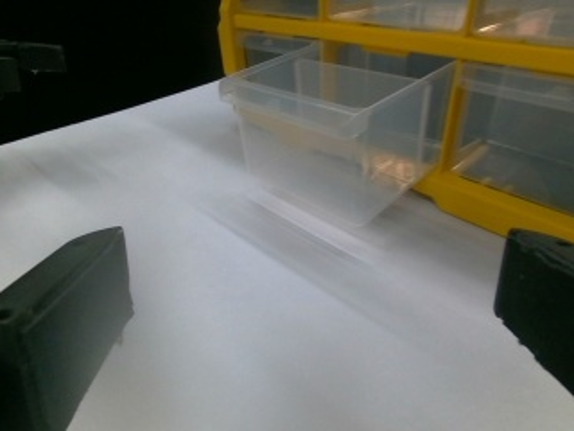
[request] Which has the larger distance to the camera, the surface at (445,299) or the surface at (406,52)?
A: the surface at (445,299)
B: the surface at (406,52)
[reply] B
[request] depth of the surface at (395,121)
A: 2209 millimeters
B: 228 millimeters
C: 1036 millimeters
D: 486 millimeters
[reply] B
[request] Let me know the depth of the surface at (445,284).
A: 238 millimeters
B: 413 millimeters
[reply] A
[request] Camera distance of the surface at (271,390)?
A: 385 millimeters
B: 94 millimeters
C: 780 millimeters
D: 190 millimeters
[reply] D
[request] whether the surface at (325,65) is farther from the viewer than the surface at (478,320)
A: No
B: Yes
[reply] B
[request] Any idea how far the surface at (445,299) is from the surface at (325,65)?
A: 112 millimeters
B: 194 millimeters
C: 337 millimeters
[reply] B
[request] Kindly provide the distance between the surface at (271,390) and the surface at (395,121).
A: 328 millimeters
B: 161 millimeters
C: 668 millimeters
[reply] B
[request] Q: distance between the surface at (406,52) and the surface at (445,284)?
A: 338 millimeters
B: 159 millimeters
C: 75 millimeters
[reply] B
